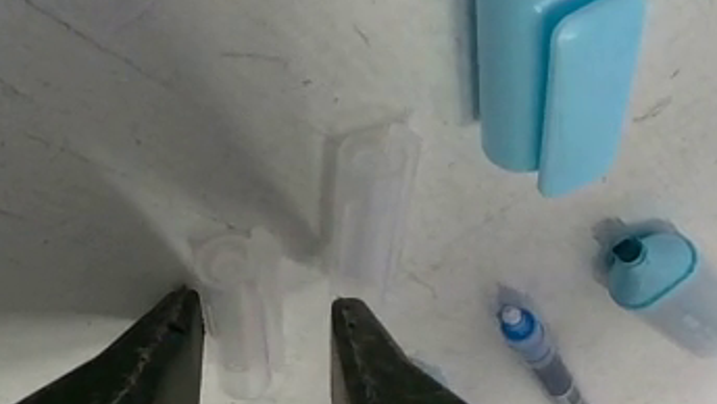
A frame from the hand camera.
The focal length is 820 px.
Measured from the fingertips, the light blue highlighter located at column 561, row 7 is 7.4 cm away.
